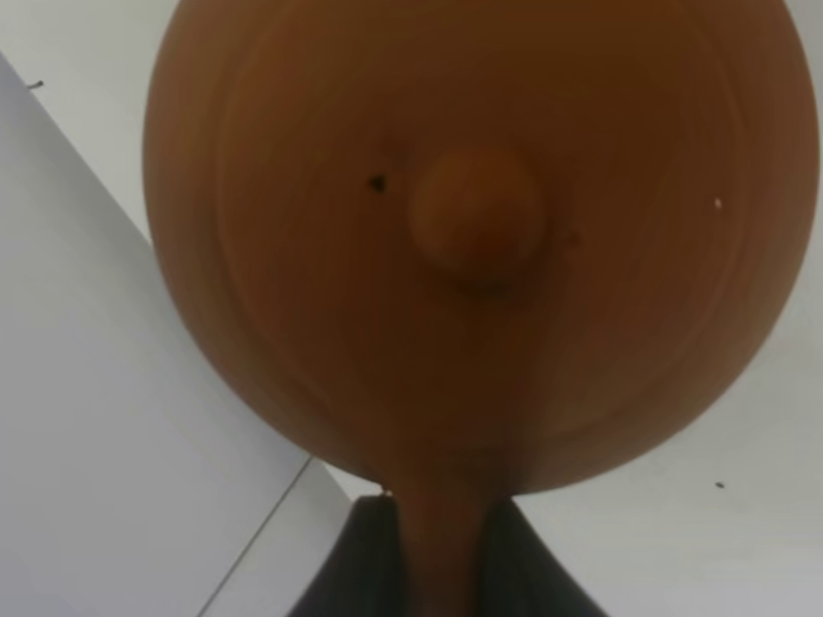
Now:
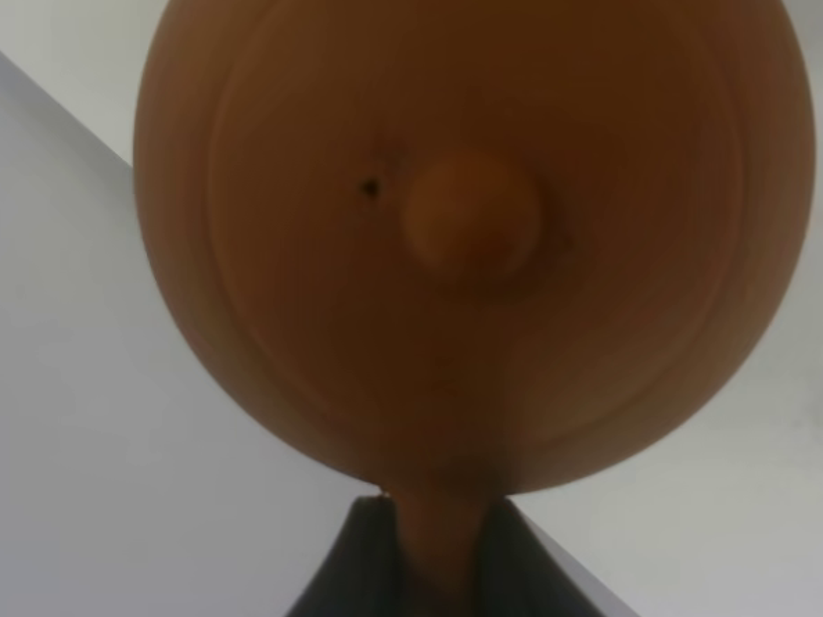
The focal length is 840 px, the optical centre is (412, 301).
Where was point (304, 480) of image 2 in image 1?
[136, 447]
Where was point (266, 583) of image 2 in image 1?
[74, 550]
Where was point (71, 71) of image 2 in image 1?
out of view
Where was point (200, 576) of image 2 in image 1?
[2, 532]
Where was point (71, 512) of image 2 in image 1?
out of view
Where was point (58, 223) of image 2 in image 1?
out of view
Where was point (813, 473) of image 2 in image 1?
[641, 496]
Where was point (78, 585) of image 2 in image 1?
out of view
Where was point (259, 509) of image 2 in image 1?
[82, 470]
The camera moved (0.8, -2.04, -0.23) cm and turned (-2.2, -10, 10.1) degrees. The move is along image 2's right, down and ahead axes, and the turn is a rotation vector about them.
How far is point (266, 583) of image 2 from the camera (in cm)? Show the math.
Match in image 1: (74, 550)
Lens distortion: small
Corrected for the turn = (74, 550) rotated by (2.2, 10, -10.1) degrees = (279, 544)
Disparity in y = 544 - 583 = -39 px
Pixels from centre = 544 - 301 = 243 px
Depth = (focal length * move down - pixels from centre * move ahead) / disparity = (840 * (-2.04) - 243 * (-0.23)) / (-39) = (-1713.6 - (-55.89)) / (-39) = -1657.71 / (-39) = 42.5 cm
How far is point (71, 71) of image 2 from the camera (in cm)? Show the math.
Match in image 1: out of view, so can't triangulate
Depth by eye ~ 28.9 cm
